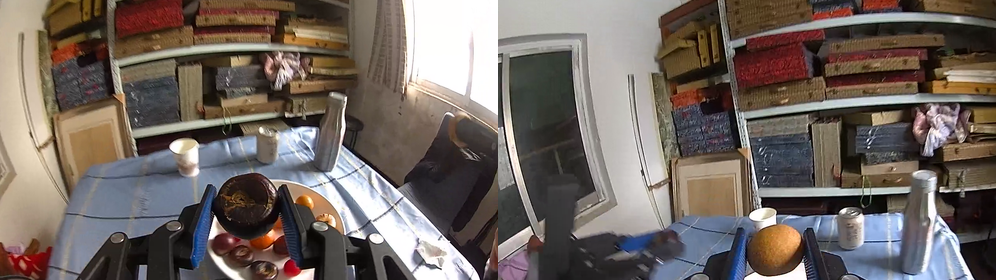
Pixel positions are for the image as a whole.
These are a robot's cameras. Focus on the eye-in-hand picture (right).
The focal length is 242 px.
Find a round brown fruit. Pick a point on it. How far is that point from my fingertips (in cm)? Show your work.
Where the fingertips would meet: at (778, 240), depth ~ 12.9 cm
Round brown fruit: at (775, 250), depth ~ 11.0 cm
Forward = object depth - fingertip depth = 11.0 - 12.9 = -1.9 cm
Right of the fingertips ~ -0.2 cm
Down from the fingertips ~ -0.1 cm
Straight-line distance = sqrt(forward**2 + right**2 + down**2) = sqrt((-1.9)**2 + (-0.2)**2 + (-0.1)**2) = 1.9 cm
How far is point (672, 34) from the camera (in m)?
1.50
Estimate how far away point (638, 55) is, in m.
1.43
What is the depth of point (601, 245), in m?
0.21
